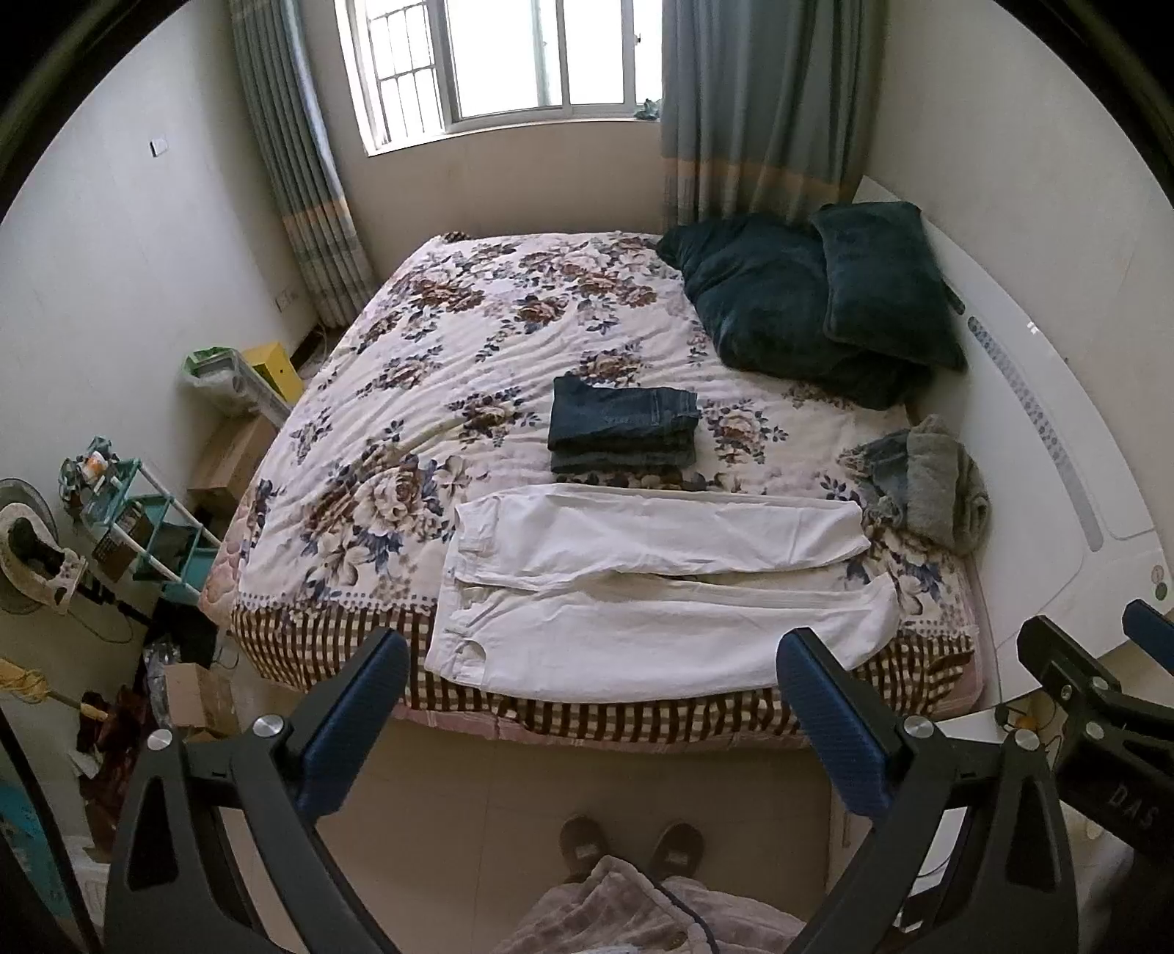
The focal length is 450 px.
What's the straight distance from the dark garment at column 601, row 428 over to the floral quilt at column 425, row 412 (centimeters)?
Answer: 51.5 cm
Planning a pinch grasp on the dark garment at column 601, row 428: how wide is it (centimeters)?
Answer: 18.4 cm
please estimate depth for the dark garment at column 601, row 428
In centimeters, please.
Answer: 90.9 cm
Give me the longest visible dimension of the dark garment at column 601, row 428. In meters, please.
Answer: 0.305 m
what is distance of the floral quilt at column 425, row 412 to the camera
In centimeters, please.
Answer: 112.2 cm
